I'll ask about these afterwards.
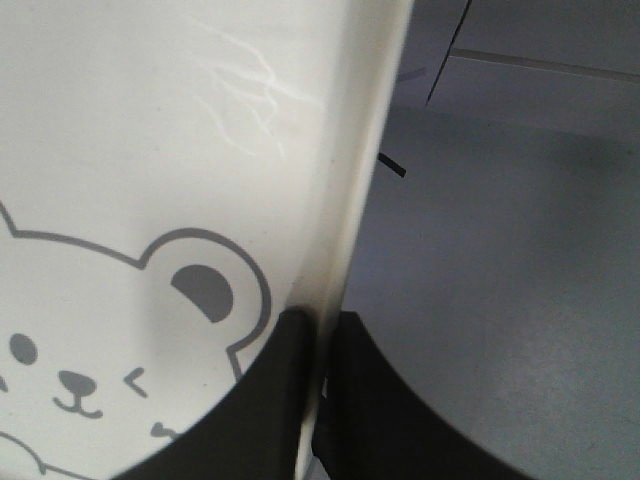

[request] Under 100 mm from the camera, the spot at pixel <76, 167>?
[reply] no
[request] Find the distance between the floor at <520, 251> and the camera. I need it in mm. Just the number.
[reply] 1022
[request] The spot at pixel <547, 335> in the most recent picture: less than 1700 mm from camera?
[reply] yes
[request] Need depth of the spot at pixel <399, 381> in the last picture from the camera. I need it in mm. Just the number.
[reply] 86
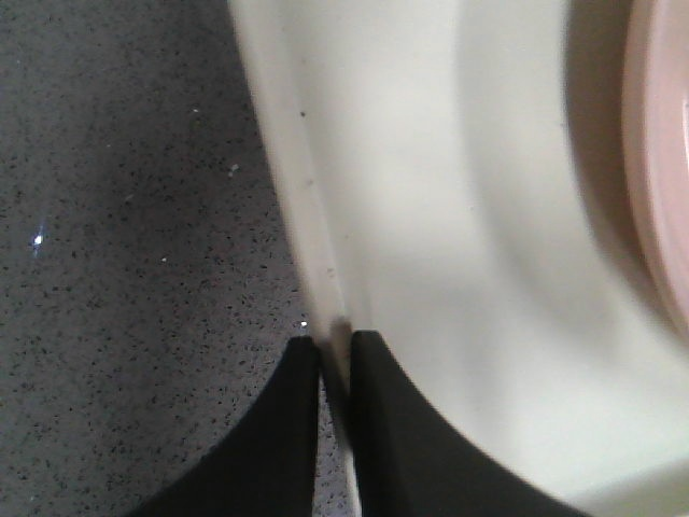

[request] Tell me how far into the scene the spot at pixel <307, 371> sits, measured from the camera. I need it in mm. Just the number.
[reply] 96
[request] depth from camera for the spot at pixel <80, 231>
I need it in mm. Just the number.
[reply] 260
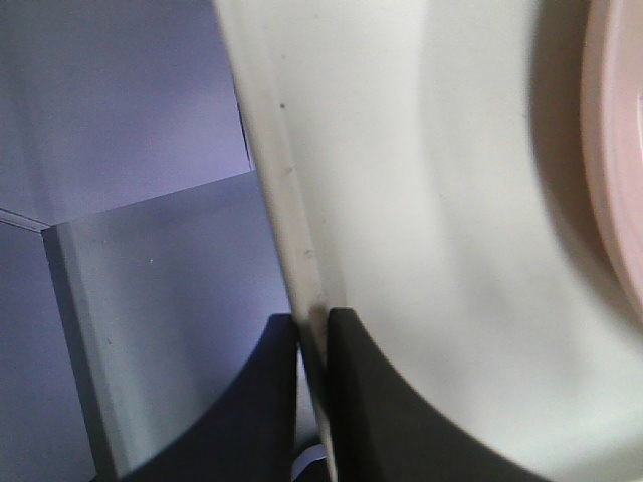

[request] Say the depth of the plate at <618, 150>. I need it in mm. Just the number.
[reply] 130
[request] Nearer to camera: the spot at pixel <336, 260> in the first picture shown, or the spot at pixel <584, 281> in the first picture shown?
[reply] spot at pixel <336, 260> in the first picture shown
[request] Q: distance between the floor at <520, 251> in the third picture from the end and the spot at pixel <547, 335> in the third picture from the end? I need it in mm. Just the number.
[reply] 182
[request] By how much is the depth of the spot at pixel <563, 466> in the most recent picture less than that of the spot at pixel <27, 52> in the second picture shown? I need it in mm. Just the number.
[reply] 130
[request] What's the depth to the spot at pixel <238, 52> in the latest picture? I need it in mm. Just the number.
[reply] 123
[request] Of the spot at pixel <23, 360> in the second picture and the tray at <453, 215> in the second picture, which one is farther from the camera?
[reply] spot at pixel <23, 360> in the second picture
